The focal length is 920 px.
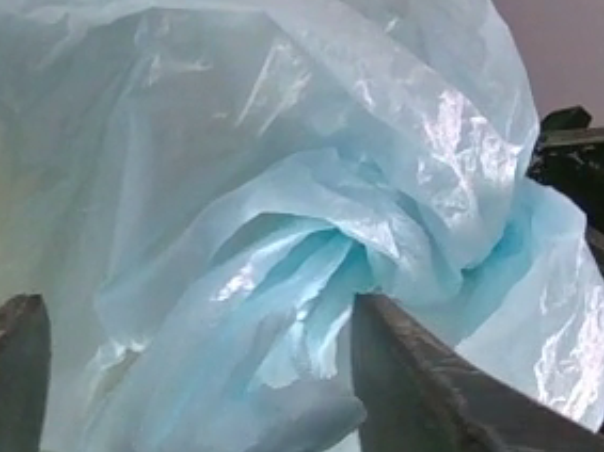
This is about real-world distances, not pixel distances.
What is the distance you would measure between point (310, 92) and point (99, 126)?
0.04 m

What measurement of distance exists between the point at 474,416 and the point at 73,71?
105 millimetres

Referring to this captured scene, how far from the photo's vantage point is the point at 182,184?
6.62 inches

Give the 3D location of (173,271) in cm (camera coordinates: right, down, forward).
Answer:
(-2.3, 0.8, 16.5)

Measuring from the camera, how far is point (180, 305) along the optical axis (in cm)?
16.3

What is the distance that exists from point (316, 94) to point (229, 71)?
0.056 ft

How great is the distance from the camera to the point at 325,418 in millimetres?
173

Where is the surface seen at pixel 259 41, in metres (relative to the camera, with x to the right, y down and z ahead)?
(-0.008, -0.034, 0.169)

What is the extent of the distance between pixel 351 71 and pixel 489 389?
0.09 metres

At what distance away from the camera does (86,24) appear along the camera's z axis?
0.16 m

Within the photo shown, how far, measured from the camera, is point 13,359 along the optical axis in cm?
12.0

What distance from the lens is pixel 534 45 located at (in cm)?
80.3

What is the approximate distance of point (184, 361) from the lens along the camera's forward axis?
0.17 m

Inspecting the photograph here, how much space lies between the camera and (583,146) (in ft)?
1.00

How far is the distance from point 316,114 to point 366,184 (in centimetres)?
1.6

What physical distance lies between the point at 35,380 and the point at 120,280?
36 mm

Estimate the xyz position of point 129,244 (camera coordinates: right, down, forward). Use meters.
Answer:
(-0.032, 0.003, 0.167)

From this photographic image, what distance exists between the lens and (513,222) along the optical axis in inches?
7.77
